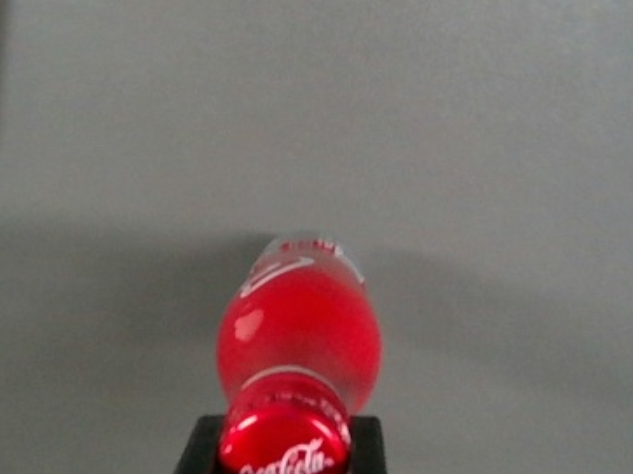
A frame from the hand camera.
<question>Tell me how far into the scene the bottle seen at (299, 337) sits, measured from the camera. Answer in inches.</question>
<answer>Its depth is about 7.0 in.</answer>
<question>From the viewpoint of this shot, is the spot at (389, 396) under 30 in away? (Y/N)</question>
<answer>Y.</answer>
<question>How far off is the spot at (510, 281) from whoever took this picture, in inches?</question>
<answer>I'd say 15.4 in.</answer>
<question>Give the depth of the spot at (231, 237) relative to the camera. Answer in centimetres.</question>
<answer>38.9 cm, roughly.</answer>
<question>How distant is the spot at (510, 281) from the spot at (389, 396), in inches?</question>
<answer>They're about 3.9 in apart.</answer>
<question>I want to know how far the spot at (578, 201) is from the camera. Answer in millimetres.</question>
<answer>I'd say 380 mm.</answer>
